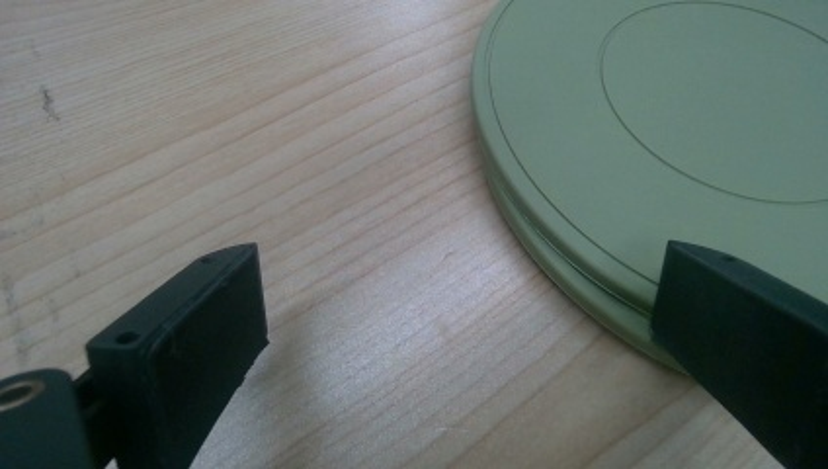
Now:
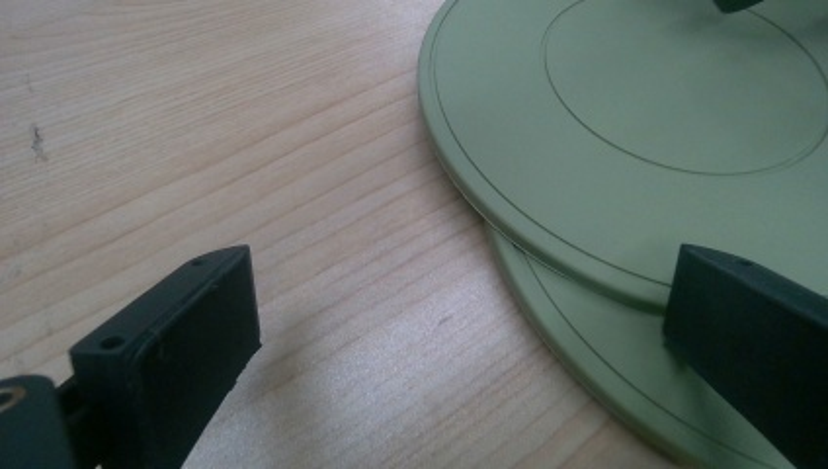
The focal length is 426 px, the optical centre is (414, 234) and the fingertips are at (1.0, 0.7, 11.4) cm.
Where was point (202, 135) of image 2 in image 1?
[210, 95]
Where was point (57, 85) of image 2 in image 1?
[61, 49]
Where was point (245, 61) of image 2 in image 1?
[247, 26]
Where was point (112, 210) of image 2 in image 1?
[128, 163]
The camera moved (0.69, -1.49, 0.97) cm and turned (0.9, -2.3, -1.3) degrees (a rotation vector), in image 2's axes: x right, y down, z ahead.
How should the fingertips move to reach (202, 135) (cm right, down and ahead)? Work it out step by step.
In image 1: (210, 95)
Lens distortion: small
With the camera's turn undone = (210, 95) rotated by (-0.9, 2.3, 1.3) degrees = (235, 100)
Shift in y = 100 - 135 = -35 px
Pixels from centre = 100 - 234 = -134 px
Depth = (focal length * move down - pixels from centre * move ahead) / shift = (426 * (-1.49) - (-134) * 0.97) / (-35) = (-634.74 - (-129.98)) / (-35) = -504.76 / (-35) = 14.4 cm
Right of the camera = (x - centre x) * depth / focal length = (202 - 414) * 14.4 / 426 = -7.2 cm
Down from the camera = (y - centre y) * depth / focal length = (135 - 234) * 14.4 / 426 = -3.3 cm
From the fingertips = (right, down, depth) - fingertips = (-7.2, -3.3, 14.4) - (1.0, 0.7, 11.4) = (-8.2, -4.0, 3.0) cm
If I closed now, would that point be between the fingertips? no
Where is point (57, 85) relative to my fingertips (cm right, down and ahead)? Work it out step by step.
In image 1: (61, 49)
Lens distortion: small
With the camera's turn undone = (61, 49) rotated by (-0.9, 2.3, 1.3) degrees = (95, 55)
Shift in x = 95 - 57 = 38 px
Pixels from centre = 95 - 414 = -319 px
Depth = (focal length * move right - pixels from centre * move ahead) / shift = (426 * 0.69 - (-319) * 0.97) / 38 = (293.94 - (-309.43)) / 38 = 603.37 / 38 = 15.9 cm
Right of the camera: about -13.5 cm
Down from the camera: about -5.7 cm
From the fingertips = (right, down, depth) - fingertips = (-13.5, -5.7, 15.9) - (1.0, 0.7, 11.4) = (-14.5, -6.4, 4.5) cm
If I closed now, would that point be between the fingertips? no
